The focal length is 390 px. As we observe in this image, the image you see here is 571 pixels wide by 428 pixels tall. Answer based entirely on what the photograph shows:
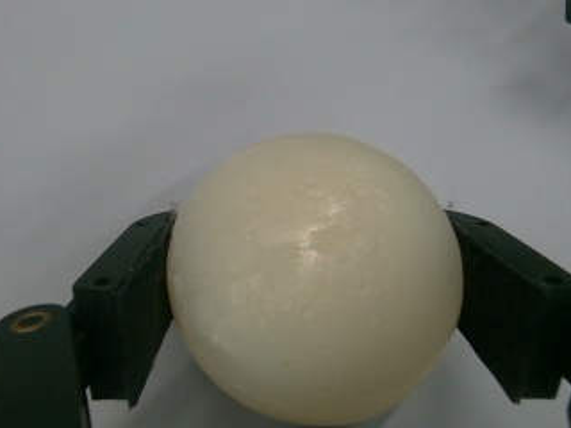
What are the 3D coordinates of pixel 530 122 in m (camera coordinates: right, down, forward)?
(0.096, -0.036, 0.155)

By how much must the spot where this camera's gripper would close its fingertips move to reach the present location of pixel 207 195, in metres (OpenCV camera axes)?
(-0.021, -0.012, -0.031)

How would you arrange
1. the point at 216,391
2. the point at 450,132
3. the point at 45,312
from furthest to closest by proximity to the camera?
the point at 450,132
the point at 216,391
the point at 45,312

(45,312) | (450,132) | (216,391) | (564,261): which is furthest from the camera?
(450,132)

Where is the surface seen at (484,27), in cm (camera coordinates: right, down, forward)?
(9.0, -8.4, 17.8)

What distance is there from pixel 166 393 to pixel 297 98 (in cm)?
11.2

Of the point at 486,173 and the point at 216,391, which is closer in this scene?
the point at 216,391

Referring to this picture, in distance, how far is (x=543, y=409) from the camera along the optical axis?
93 mm

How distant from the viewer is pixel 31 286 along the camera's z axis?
11.2 centimetres

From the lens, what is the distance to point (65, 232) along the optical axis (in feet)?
0.39

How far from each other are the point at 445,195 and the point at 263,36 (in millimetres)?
100

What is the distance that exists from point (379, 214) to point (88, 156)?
0.11 metres

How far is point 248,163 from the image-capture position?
8.5 cm

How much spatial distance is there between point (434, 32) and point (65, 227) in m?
0.17

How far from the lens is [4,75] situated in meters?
0.15

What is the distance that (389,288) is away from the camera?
0.07 m

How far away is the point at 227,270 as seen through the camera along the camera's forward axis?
7.3 centimetres

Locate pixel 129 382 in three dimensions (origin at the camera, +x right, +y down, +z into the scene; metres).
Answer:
(-0.028, 0.030, 0.068)

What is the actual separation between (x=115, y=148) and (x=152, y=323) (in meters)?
0.08

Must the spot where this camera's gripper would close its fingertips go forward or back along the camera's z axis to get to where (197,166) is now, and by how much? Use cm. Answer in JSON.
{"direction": "forward", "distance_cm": 2.1}

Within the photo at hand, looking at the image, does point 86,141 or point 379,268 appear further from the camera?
point 86,141

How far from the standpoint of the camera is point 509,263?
74mm

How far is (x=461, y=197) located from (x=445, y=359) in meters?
0.06

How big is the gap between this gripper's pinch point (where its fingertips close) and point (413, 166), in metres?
0.06

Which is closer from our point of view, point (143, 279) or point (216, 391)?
point (143, 279)

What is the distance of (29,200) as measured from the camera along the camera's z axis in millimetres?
124

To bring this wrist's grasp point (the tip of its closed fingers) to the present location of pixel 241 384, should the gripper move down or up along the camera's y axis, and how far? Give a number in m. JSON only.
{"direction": "down", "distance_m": 0.023}
